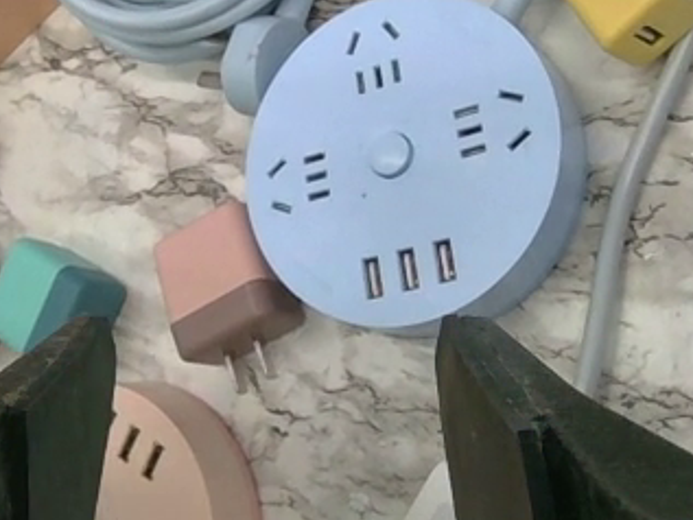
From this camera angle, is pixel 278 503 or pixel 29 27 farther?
pixel 29 27

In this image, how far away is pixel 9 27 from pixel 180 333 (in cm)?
18.1

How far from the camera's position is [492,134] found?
280 millimetres

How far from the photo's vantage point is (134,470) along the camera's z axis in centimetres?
32.4

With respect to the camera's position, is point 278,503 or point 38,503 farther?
point 278,503

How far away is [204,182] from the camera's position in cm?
36.3

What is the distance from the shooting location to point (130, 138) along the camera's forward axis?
1.261 feet

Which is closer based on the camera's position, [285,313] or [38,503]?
[38,503]

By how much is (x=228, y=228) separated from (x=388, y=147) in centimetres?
6.5

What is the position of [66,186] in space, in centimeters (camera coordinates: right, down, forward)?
(-11.9, -3.1, 39.7)

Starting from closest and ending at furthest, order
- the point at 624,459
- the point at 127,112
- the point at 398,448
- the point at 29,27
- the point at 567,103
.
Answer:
the point at 624,459
the point at 567,103
the point at 398,448
the point at 127,112
the point at 29,27

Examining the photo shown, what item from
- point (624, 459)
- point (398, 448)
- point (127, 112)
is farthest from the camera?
point (127, 112)

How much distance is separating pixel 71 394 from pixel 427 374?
0.659 feet

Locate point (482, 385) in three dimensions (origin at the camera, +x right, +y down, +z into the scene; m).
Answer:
(0.016, 0.015, 0.114)

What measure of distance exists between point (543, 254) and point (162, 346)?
15.5 cm

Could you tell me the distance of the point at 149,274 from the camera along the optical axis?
369mm

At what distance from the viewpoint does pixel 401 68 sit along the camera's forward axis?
29.8cm

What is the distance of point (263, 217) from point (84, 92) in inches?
5.29

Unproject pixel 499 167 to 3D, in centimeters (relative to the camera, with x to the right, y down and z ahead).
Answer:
(4.4, -2.7, 27.8)

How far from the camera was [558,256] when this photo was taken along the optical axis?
0.967ft

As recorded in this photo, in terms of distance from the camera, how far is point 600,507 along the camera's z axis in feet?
0.25

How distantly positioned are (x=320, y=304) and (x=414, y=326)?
0.107ft

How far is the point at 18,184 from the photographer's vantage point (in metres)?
0.41
